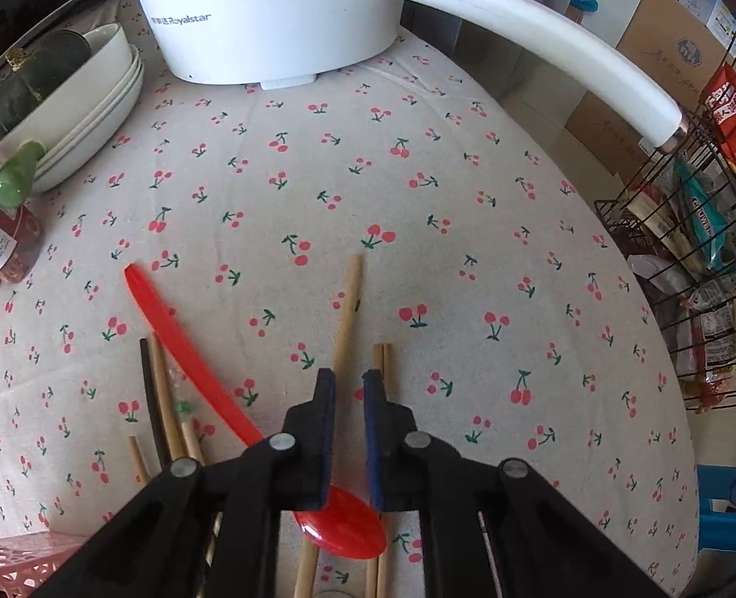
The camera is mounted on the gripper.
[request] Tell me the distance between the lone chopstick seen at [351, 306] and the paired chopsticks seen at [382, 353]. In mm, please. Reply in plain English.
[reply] The straight-line distance between the lone chopstick seen at [351, 306] and the paired chopsticks seen at [382, 353] is 26 mm.
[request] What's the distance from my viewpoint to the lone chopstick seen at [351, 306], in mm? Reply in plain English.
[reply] The lone chopstick seen at [351, 306] is at a depth of 146 mm.
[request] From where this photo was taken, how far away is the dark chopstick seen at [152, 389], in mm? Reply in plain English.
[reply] The camera sees the dark chopstick seen at [152, 389] at a depth of 122 mm.
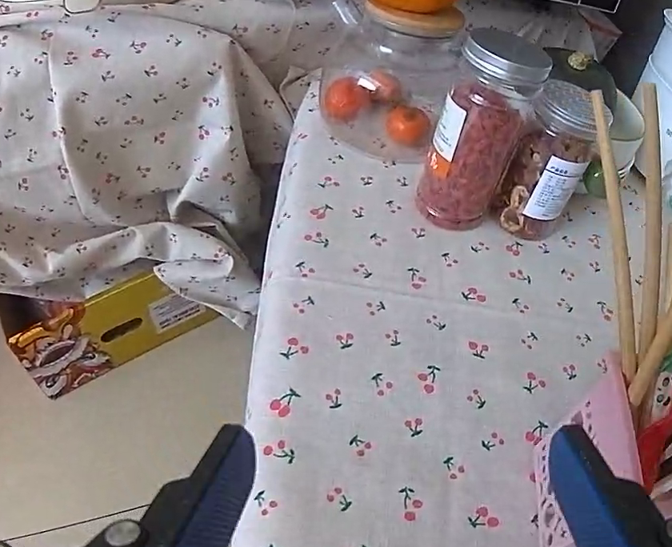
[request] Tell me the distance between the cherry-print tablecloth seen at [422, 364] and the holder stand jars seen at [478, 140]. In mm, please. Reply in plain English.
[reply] The straight-line distance between the cherry-print tablecloth seen at [422, 364] and the holder stand jars seen at [478, 140] is 150 mm.
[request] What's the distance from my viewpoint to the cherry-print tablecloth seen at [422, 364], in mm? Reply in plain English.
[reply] The cherry-print tablecloth seen at [422, 364] is at a depth of 289 mm.
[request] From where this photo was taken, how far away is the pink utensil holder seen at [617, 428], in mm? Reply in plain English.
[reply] The camera sees the pink utensil holder seen at [617, 428] at a depth of 170 mm.
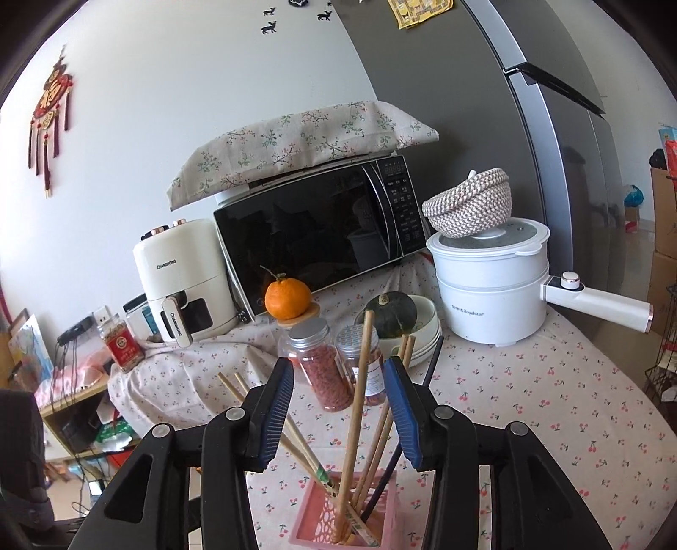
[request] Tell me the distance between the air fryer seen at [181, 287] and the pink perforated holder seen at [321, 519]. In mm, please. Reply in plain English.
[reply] The straight-line distance between the air fryer seen at [181, 287] and the pink perforated holder seen at [321, 519] is 539 mm.
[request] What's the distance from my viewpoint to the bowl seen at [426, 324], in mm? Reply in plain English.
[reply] The bowl seen at [426, 324] is at a depth of 400 mm.
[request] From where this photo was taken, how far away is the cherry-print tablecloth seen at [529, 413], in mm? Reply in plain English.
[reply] The camera sees the cherry-print tablecloth seen at [529, 413] at a depth of 253 mm.
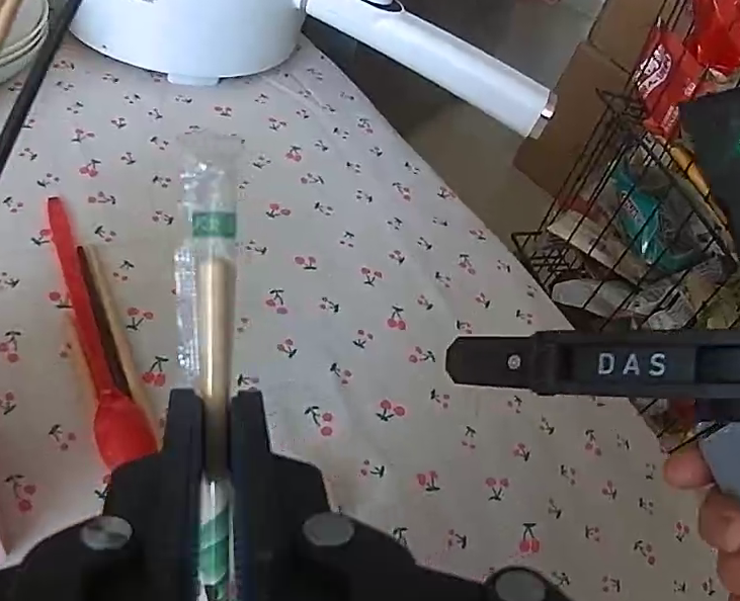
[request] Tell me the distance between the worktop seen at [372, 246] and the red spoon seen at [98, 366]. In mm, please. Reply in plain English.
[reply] The straight-line distance between the worktop seen at [372, 246] and the red spoon seen at [98, 366] is 203 mm.
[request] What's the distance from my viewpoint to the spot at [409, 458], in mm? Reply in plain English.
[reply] The spot at [409, 458] is at a depth of 320 mm.
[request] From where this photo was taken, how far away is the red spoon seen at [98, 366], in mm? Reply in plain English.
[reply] The camera sees the red spoon seen at [98, 366] at a depth of 274 mm.
